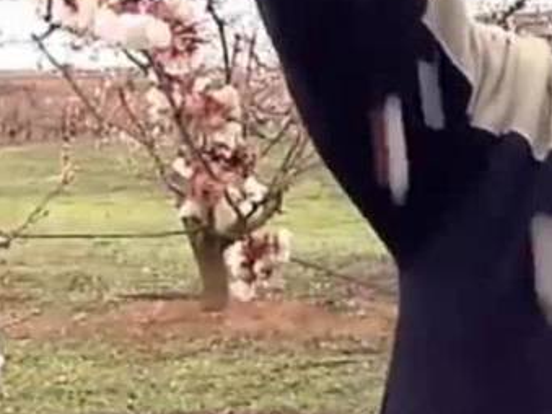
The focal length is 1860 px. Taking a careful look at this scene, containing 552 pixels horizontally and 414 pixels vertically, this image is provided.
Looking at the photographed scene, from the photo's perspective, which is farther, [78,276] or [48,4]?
[78,276]

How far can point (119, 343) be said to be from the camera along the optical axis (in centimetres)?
873

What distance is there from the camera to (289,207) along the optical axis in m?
10.1

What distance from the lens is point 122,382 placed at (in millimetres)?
7811

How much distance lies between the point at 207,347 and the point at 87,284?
1714 mm

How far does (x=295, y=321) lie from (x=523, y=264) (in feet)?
25.0

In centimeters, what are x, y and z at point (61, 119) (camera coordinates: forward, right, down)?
(1367, -155, -63)

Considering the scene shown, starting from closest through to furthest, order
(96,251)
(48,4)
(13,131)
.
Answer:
(48,4) < (96,251) < (13,131)

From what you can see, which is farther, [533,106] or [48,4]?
[48,4]

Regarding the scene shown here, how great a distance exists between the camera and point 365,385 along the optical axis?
7397 mm

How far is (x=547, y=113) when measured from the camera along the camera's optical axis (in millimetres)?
1464

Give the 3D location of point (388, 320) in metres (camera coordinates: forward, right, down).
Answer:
(8.79, 0.53, 0.53)

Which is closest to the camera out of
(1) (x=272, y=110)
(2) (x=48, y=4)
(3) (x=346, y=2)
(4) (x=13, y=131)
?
(3) (x=346, y=2)

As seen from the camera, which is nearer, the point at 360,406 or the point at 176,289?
the point at 360,406

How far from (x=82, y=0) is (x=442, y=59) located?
1.86ft

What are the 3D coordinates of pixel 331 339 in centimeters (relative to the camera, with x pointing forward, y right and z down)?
(859, 26, 61)

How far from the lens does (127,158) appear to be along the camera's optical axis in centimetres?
1211

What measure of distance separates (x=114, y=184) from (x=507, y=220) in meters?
11.2

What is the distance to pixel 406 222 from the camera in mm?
1467

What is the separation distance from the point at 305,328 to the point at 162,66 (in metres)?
6.38

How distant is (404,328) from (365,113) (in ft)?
0.61

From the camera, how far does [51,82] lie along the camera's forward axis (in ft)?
45.8

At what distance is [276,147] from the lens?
8399mm
